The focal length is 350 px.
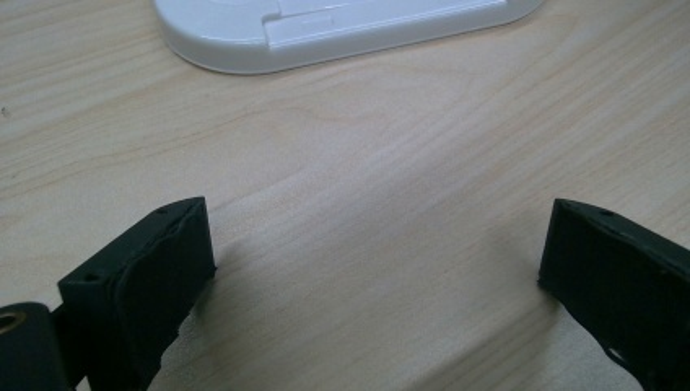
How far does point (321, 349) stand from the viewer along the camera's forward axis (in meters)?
0.09

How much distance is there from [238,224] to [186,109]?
0.05 meters

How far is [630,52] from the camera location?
13.8 cm

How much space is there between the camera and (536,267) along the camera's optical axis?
0.326ft

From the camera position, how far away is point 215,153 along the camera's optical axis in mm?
117

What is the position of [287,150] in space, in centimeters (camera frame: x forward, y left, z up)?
(11.7, 1.9, 1.5)

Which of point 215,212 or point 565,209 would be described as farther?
point 215,212

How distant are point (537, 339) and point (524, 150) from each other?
5.9 centimetres

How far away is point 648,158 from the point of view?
11.6 centimetres

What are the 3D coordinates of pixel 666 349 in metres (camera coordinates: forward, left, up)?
(0.060, -0.054, -0.026)

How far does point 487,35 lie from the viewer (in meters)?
0.14

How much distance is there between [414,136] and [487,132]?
25mm

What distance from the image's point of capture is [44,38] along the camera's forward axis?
14.2 cm

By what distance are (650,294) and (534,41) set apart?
11.4 centimetres

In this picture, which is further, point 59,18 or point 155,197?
point 59,18

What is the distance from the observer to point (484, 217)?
0.349 ft

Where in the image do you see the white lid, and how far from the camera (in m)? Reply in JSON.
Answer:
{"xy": [342, 31], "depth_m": 0.128}
